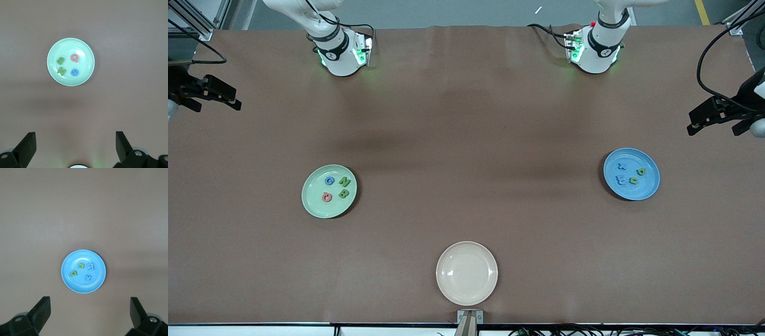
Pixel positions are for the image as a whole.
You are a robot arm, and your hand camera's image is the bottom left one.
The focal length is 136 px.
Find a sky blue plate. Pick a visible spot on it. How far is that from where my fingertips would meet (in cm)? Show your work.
Where the fingertips would meet: at (90, 304), depth ≈ 16.4 cm
Sky blue plate: at (80, 285), depth ≈ 63.0 cm
Forward = object depth − fingertip depth = 63.0 − 16.4 = 46.6 cm
Right of the fingertips ≈ -7.5 cm
Down from the fingertips ≈ 8.8 cm
Straight-line distance = √(forward² + right² + down²) = √(46.6² + (-7.5)² + 8.8²) = 48.0 cm
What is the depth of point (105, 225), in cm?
61.1
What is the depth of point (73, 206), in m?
0.61
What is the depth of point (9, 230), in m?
0.62
